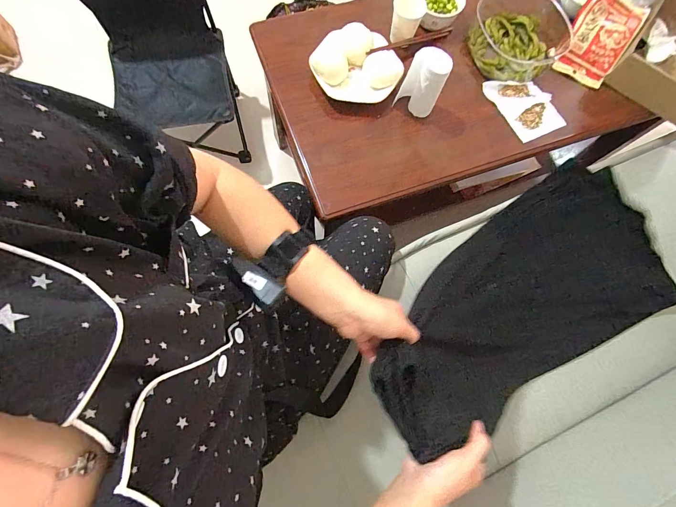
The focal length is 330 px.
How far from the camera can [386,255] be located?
602mm

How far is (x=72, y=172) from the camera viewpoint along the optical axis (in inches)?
7.40

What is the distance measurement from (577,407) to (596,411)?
44 mm

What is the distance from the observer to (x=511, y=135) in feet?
2.388

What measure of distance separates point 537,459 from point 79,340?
0.745 meters

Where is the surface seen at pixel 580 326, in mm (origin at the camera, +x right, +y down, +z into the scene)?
(491, 148, 662)

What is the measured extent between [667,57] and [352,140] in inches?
31.54

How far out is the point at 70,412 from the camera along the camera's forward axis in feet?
0.452

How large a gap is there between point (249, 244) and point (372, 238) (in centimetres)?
28.1

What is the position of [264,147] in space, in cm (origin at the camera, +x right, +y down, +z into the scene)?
(-27.9, -40.0, 123.6)

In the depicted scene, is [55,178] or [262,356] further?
[262,356]

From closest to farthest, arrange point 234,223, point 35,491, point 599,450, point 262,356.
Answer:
point 35,491 < point 234,223 < point 262,356 < point 599,450

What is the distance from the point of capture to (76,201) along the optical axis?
7.58 inches

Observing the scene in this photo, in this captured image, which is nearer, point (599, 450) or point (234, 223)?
point (234, 223)

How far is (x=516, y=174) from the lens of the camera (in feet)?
3.399

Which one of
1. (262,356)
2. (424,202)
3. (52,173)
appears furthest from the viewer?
(424,202)

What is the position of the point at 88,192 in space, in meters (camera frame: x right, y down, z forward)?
(-0.150, -0.037, 0.197)

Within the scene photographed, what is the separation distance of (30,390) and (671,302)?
0.989 metres

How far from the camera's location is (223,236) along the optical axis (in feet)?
1.225

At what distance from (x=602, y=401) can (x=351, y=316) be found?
2.085 ft

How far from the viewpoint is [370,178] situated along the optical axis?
690 millimetres

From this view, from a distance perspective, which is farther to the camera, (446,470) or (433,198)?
(433,198)

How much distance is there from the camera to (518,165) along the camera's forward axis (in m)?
1.024
